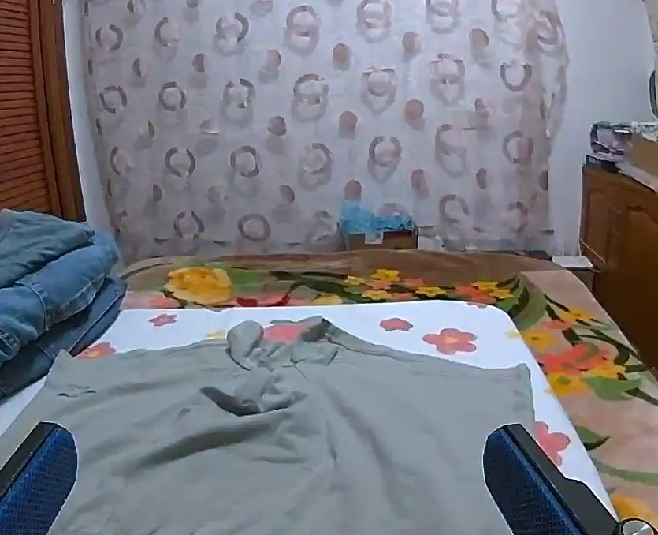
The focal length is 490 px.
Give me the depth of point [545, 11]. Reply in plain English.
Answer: 179 centimeters.
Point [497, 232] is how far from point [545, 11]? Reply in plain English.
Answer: Roughly 102 centimeters in a straight line.
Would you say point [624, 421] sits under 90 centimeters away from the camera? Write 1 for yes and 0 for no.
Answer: 1
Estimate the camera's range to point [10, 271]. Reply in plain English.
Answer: I'd estimate 42 centimeters.
